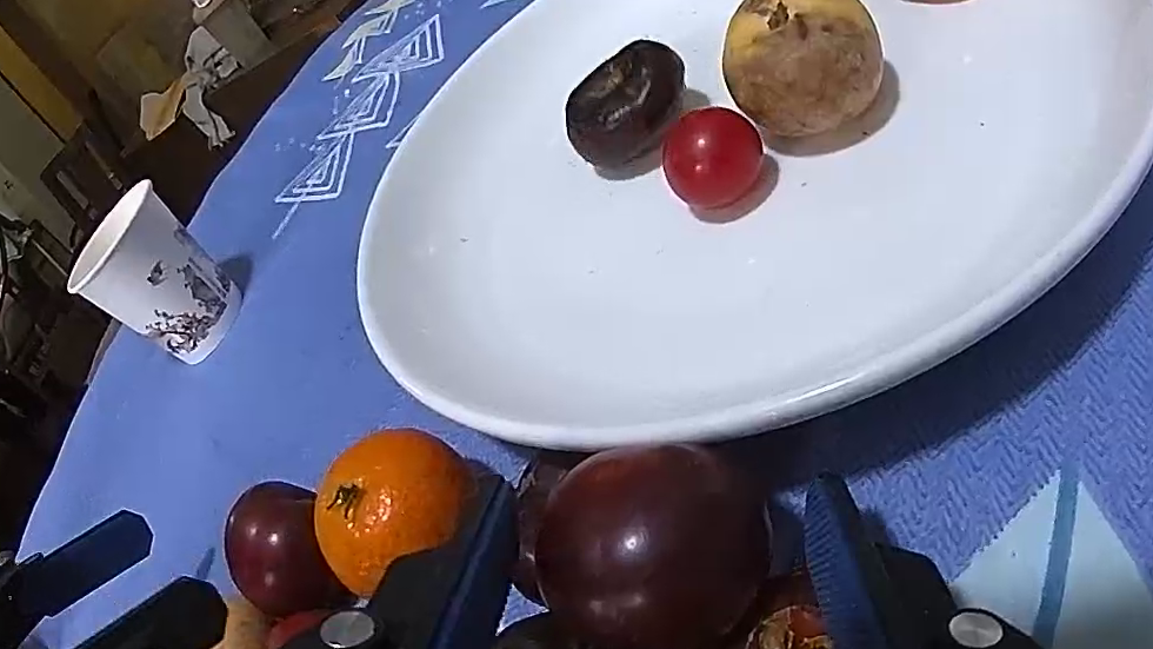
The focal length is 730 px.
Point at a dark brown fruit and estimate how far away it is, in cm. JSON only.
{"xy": [657, 538], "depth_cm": 10.6}
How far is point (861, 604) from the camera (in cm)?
8.2
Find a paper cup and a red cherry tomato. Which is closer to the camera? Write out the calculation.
Paper cup: pixel (140, 267), depth ≈ 28.6 cm
Red cherry tomato: pixel (715, 151), depth ≈ 18.3 cm
Compare the depths: 18.3 < 28.6
Closer to the camera: red cherry tomato
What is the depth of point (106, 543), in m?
0.187
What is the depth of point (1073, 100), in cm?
16.0
